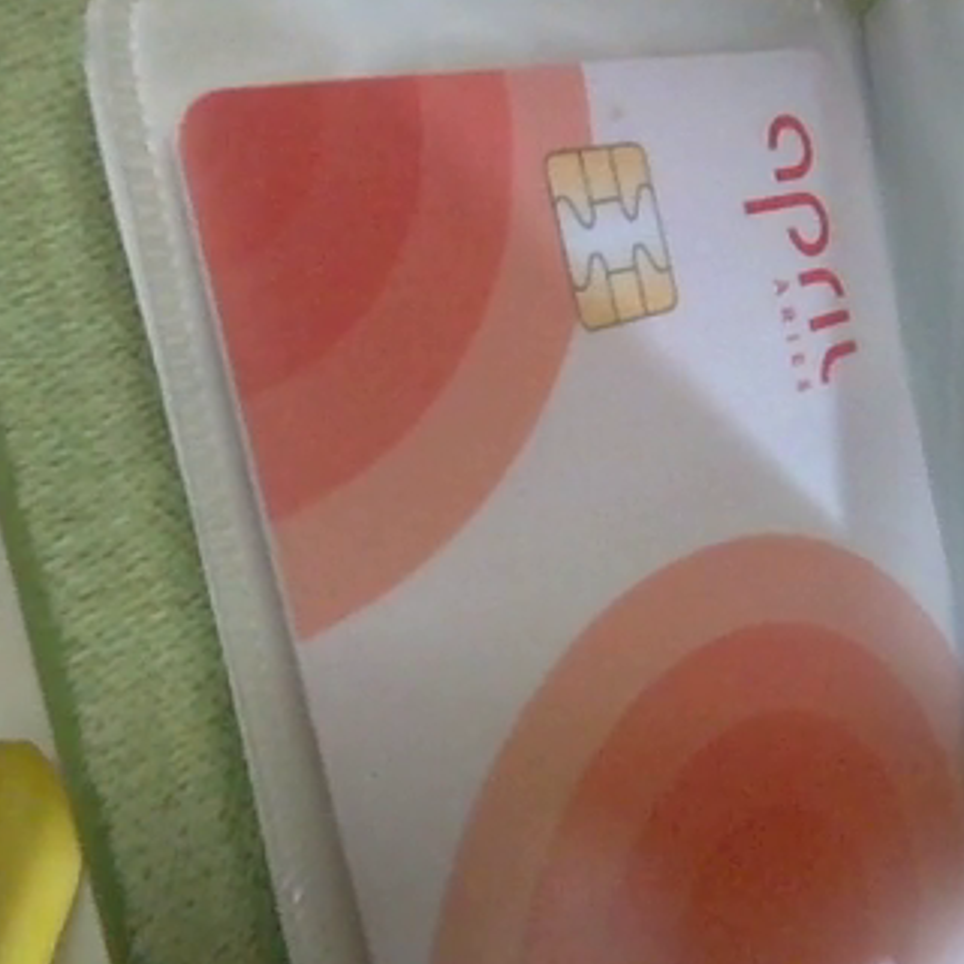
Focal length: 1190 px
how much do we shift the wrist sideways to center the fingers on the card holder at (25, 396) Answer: Left: 27mm.
